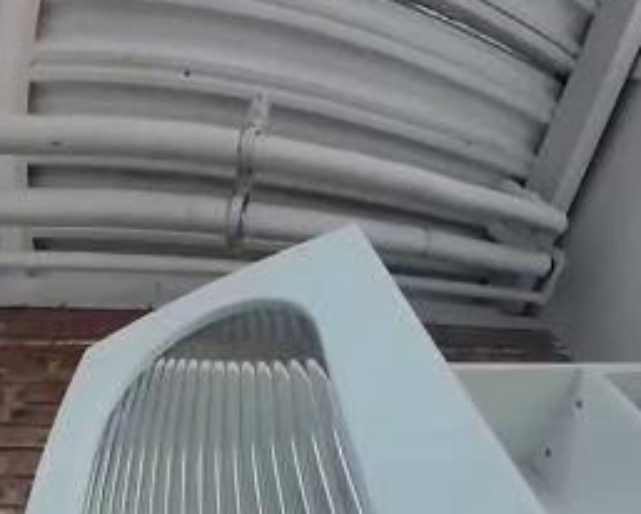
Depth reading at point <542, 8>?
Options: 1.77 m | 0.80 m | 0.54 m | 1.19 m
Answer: 1.19 m
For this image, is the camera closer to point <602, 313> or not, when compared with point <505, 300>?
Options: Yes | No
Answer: Yes
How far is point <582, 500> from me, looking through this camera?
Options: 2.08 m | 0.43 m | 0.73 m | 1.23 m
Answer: 0.43 m
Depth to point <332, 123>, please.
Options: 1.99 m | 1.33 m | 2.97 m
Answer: 1.33 m
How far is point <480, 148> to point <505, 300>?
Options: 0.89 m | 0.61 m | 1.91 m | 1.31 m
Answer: 0.61 m
